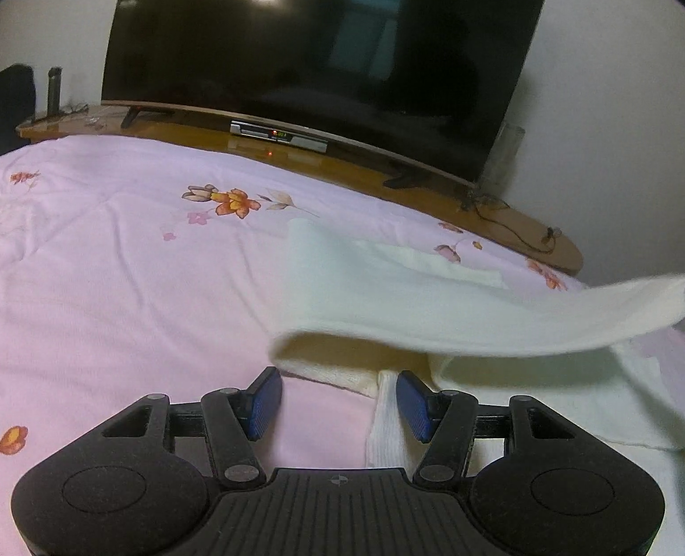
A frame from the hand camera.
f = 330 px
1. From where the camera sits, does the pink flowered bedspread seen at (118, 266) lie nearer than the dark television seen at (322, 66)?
Yes.
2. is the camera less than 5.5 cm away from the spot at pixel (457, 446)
No.
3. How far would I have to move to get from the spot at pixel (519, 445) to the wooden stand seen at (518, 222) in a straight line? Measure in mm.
976 mm
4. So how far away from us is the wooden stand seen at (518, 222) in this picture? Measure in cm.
Depth: 88.9 cm.
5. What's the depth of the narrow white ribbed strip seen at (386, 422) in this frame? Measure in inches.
It's 5.4 in away.
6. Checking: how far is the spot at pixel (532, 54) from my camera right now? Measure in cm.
75.3 cm from the camera.
